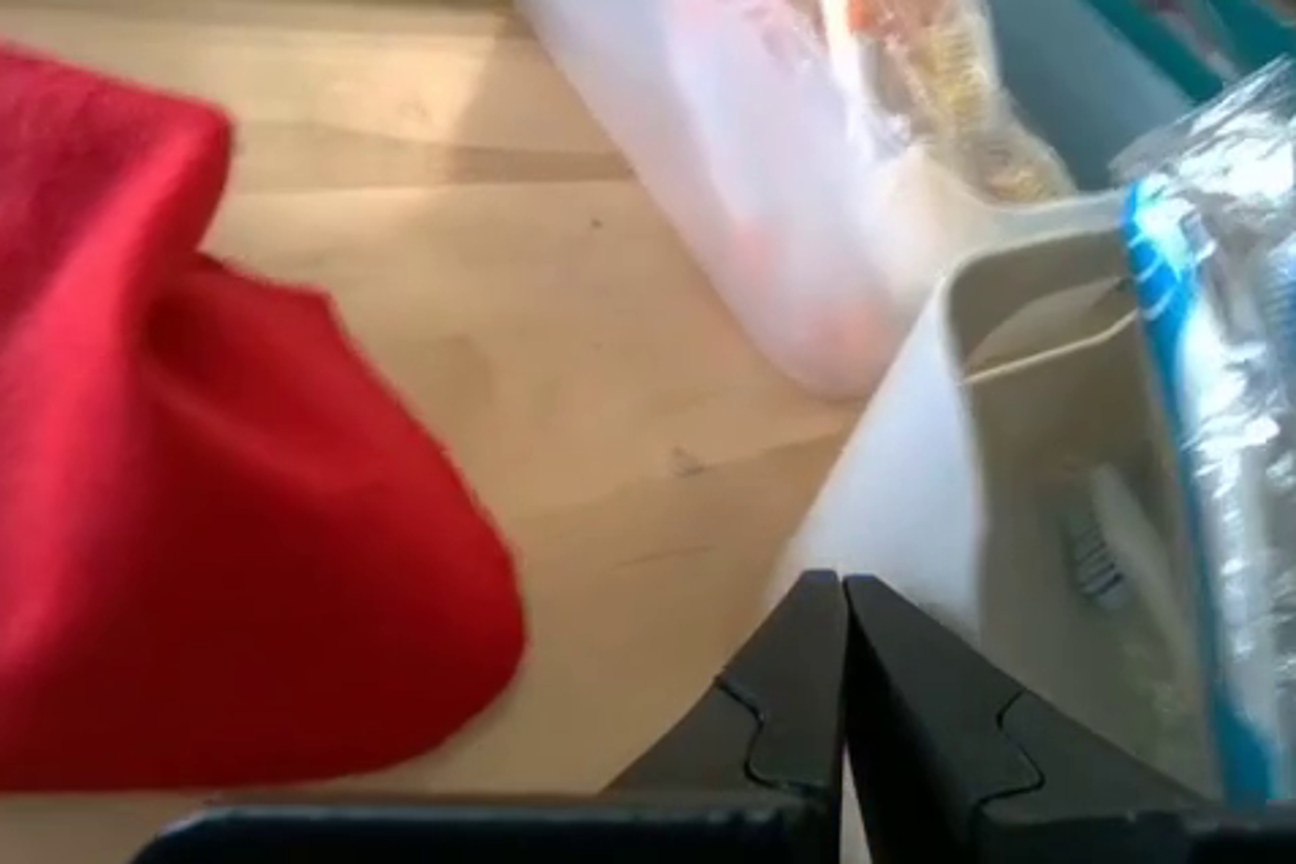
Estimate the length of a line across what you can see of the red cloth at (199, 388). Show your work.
Real span ≈ 9.6 cm
Edges: (199, 104), (199, 783)
Span in pixels = 783 − 104 = 679 px
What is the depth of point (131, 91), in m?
0.127
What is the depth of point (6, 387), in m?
0.119
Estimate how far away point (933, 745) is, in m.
0.065
